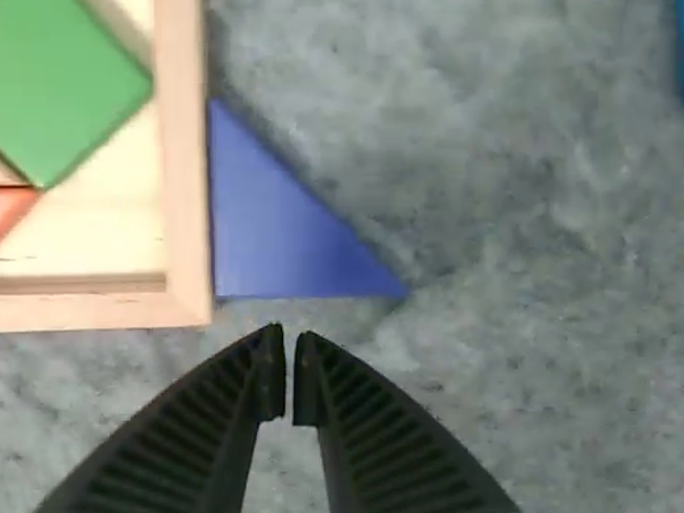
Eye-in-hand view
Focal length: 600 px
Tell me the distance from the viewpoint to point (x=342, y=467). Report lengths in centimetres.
9.3 cm
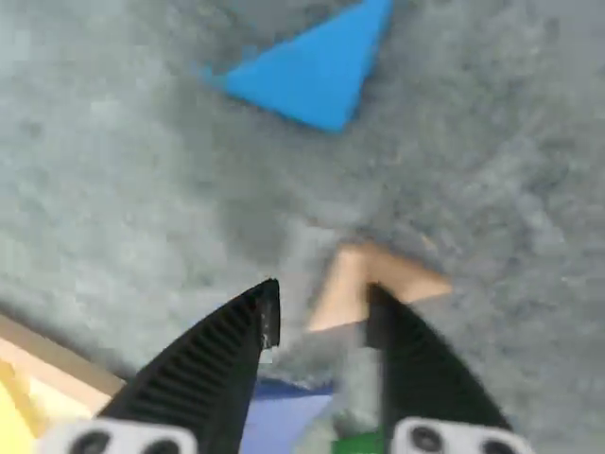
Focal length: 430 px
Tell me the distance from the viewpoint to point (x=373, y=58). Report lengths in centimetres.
10.3 cm
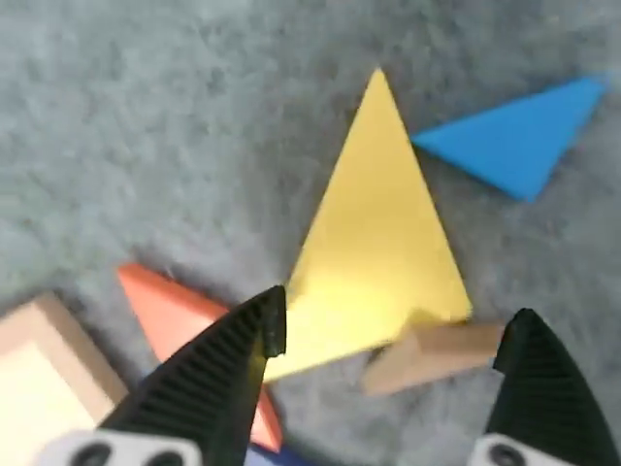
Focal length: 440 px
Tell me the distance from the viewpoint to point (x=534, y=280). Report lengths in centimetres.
12.4 cm
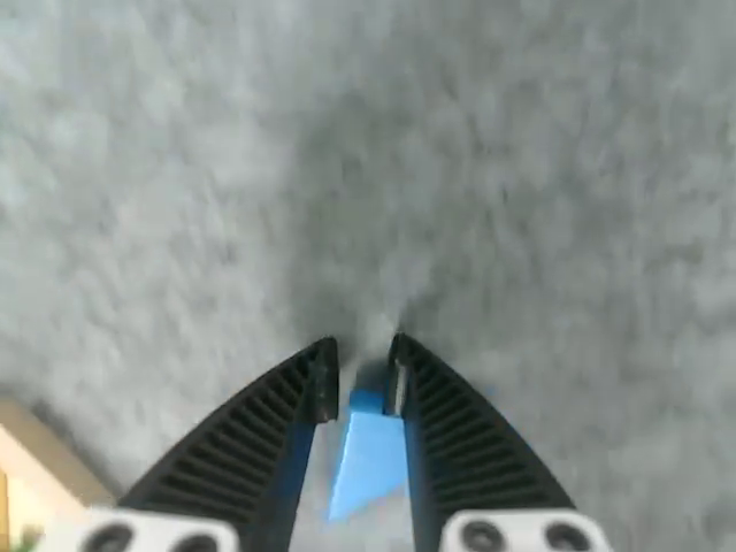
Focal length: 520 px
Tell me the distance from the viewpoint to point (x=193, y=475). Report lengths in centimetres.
8.5 cm
